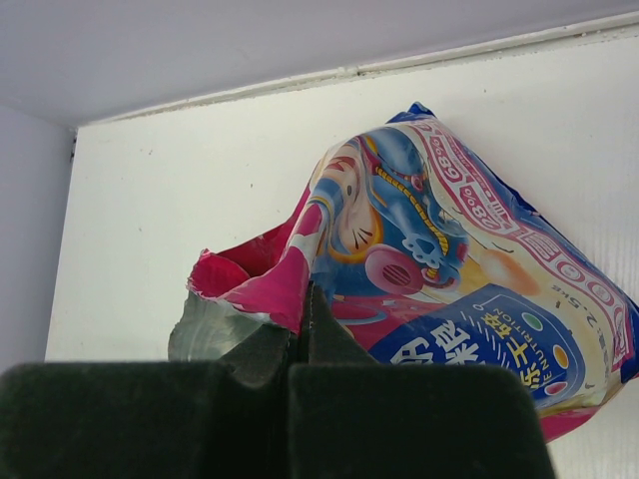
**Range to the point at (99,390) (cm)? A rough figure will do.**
3

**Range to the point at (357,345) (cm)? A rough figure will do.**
9

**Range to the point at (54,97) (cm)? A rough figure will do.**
67

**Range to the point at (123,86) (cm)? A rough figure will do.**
62

